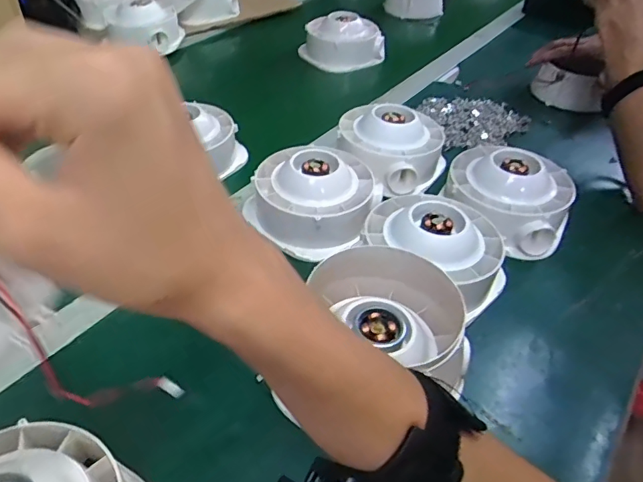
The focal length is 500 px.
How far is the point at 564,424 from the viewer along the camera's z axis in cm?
39.9

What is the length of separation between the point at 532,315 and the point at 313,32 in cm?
62.6

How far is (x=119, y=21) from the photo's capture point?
839mm

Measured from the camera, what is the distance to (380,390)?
21.5 cm

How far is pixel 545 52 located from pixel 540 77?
3.6cm

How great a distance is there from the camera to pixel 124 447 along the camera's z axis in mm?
352

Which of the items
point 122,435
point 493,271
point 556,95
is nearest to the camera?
point 122,435

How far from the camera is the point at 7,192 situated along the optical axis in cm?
12.9

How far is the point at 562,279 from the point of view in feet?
1.68

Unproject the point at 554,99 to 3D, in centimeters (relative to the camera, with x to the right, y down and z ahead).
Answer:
(34.5, -21.1, 76.4)

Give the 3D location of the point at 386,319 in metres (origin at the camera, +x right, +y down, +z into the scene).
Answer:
(0.048, 0.059, 0.379)

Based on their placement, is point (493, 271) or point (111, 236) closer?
point (111, 236)

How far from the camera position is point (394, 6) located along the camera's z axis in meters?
1.07

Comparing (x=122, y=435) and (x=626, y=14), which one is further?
(x=626, y=14)

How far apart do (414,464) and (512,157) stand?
415 millimetres

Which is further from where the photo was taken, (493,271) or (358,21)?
(358,21)

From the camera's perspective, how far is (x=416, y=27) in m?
1.07

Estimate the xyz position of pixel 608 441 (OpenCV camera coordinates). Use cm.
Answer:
(21.3, 15.0, 38.4)

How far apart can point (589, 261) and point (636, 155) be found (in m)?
0.13

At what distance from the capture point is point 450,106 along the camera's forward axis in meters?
0.75

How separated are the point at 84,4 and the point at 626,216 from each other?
95.1cm

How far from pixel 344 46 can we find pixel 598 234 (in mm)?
489

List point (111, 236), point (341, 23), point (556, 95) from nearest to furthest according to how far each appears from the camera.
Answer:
1. point (111, 236)
2. point (556, 95)
3. point (341, 23)
